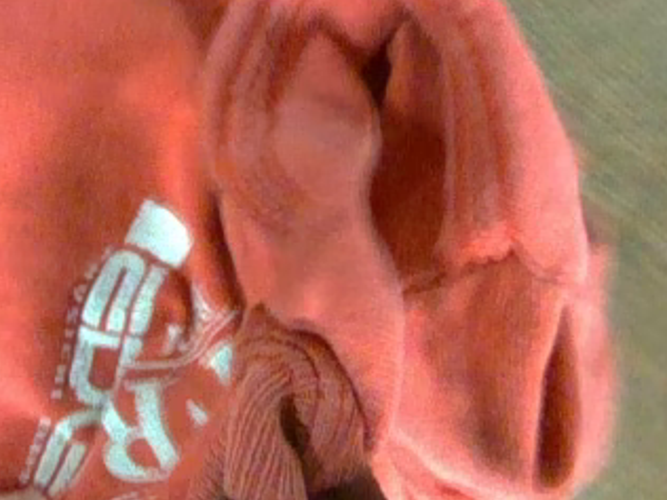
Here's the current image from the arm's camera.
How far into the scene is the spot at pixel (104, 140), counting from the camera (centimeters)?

13.6

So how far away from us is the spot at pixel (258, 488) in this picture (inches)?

2.9

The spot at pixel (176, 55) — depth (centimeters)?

13.9

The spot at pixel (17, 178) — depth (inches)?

5.2

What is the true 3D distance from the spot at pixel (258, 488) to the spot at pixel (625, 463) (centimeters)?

23.7

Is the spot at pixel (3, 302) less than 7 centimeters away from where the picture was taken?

no

